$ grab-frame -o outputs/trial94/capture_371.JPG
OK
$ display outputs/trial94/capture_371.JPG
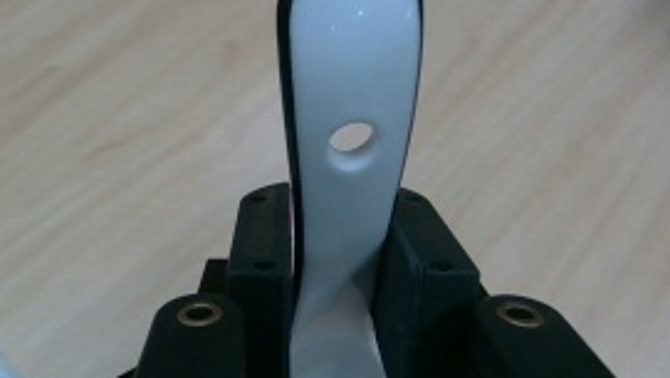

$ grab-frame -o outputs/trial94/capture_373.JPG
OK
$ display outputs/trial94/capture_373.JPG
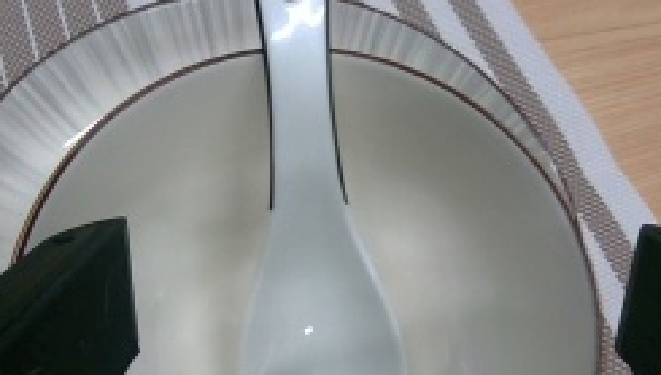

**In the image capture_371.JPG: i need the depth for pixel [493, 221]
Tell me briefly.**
Depth: 24.8 cm.

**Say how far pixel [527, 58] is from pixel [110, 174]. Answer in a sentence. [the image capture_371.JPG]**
My estimate is 22.1 cm.

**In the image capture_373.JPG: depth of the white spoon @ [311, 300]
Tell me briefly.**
Estimated at 14.6 cm.

